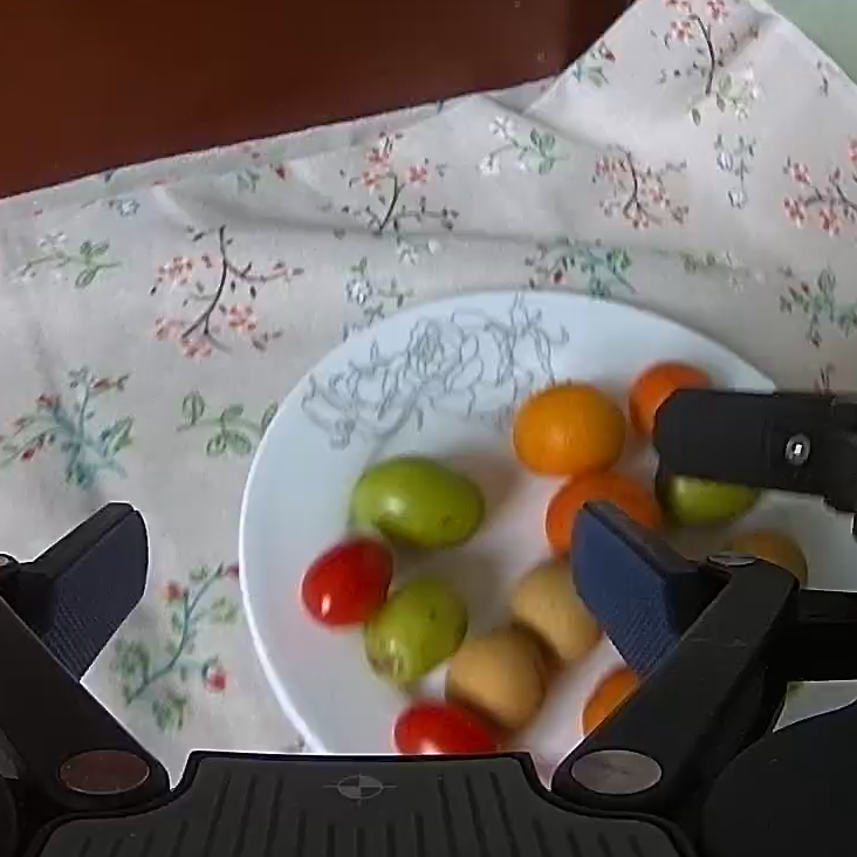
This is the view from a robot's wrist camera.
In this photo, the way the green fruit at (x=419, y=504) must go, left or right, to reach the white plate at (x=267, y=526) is left.
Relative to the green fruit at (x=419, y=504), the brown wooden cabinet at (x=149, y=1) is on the left in the image.
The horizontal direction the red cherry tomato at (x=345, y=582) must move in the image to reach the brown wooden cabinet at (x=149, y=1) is left.
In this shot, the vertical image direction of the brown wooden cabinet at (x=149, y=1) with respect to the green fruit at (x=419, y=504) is up.
